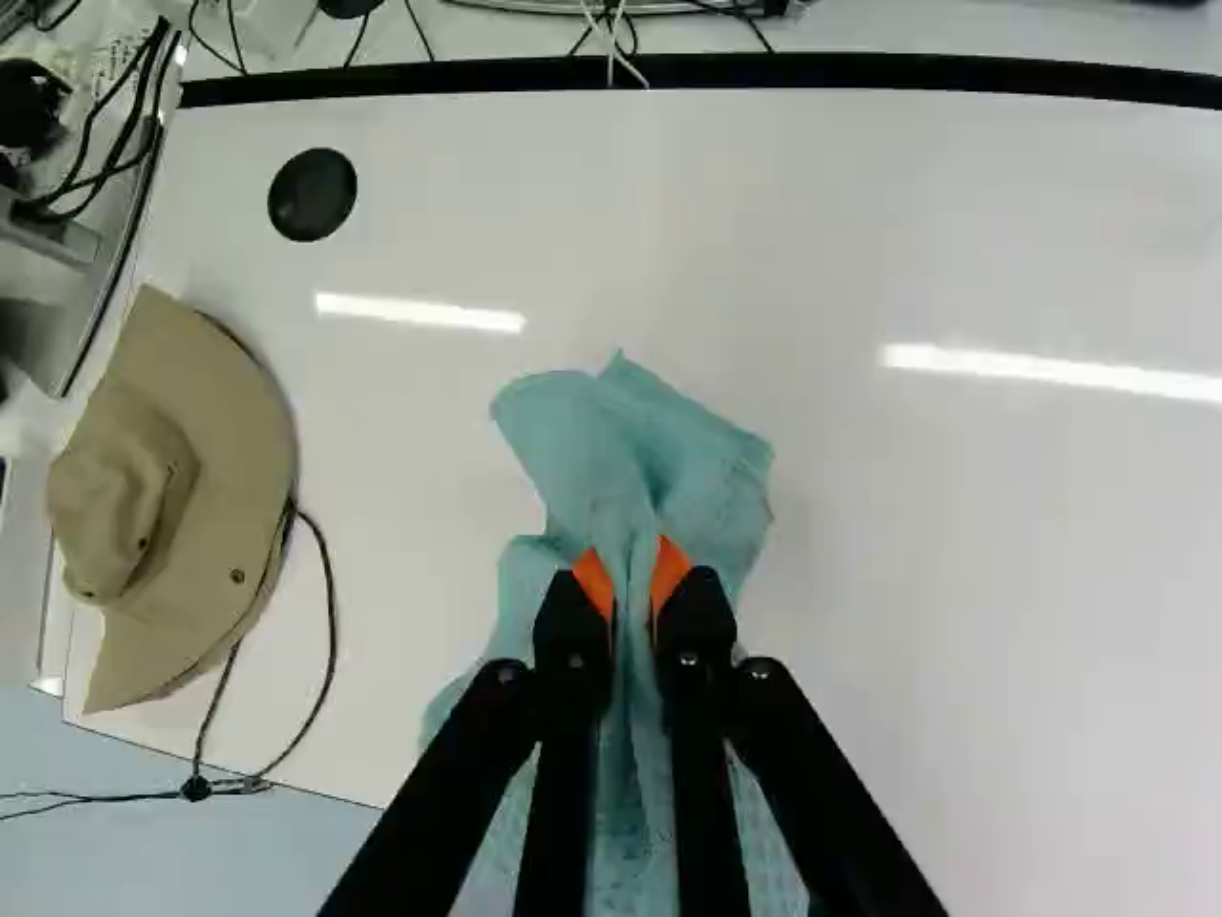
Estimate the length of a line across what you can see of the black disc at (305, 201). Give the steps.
True size ≈ 8.7 cm
Endpoints: (277, 230), (346, 161)
Size in pixels = √((346 - 277)² + (230 - 161)²) = 98 px
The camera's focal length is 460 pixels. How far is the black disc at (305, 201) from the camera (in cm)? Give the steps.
Depth = focal length × true size / size in pixels = 460 × 8.7 / 98 = 40.8 cm
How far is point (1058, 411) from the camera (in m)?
0.313
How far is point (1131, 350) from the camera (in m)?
0.310
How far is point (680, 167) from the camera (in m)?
0.362
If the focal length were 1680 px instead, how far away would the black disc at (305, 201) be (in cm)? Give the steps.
Depth = focal length × true size / size in pixels = 1680 × 8.7 / 98 = 149.1 cm
